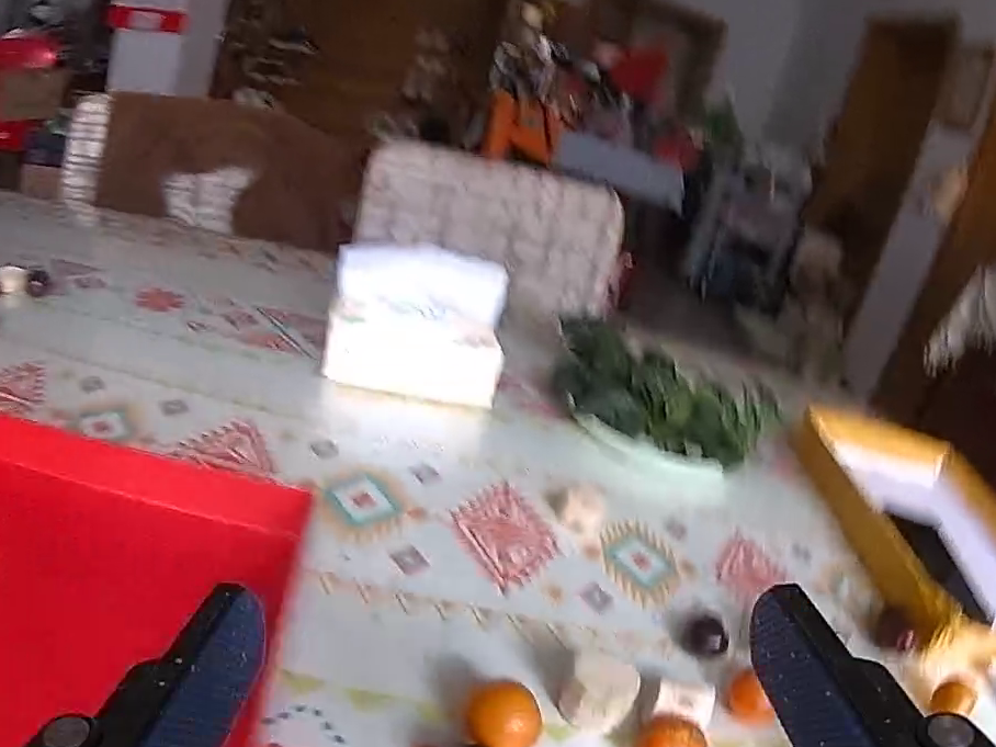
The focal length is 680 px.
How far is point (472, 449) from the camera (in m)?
0.500
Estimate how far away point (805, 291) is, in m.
3.492
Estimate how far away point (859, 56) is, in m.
3.317
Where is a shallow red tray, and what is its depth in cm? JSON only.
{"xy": [20, 563], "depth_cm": 27.2}
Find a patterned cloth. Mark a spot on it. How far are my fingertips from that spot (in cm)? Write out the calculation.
Where the fingertips would meet: pixel (507, 579), depth: about 13.1 cm
Patterned cloth: pixel (544, 226), depth: about 102.9 cm
Ahead = object depth - fingertip depth = 102.9 - 13.1 = 89.8 cm
Right of the fingertips: about 5.7 cm
Down from the fingertips: about -31.2 cm
Straight-line distance = sqrt(ahead^2 + right^2 + down^2) = sqrt(89.8^2 + 5.7^2 + (-31.2)^2) = 95.2 cm
